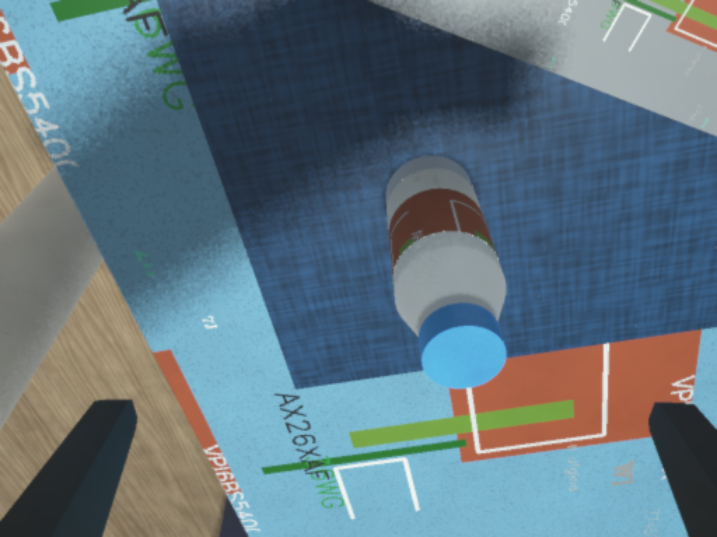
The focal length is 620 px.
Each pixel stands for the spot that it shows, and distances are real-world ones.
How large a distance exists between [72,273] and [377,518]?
1.058 ft

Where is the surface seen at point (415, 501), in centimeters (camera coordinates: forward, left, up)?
(47.0, -4.3, -17.6)

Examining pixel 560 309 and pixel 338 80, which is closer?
pixel 338 80

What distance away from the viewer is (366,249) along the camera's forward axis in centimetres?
34.2

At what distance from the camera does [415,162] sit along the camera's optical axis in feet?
1.011

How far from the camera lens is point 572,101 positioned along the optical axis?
296 mm

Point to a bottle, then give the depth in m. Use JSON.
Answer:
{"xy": [446, 271], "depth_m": 0.234}

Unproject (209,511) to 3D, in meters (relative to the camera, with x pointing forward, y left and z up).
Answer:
(1.640, 0.393, -0.640)

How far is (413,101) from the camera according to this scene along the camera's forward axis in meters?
0.296

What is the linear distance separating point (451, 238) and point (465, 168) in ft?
0.268

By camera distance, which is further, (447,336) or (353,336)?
(353,336)

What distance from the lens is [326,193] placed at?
0.323 m

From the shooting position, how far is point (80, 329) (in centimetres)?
128.9

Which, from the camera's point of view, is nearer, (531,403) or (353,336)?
(353,336)

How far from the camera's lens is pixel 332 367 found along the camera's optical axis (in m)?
0.392

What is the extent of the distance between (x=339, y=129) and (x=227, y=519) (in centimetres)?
131.3

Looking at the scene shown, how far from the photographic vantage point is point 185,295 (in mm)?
360
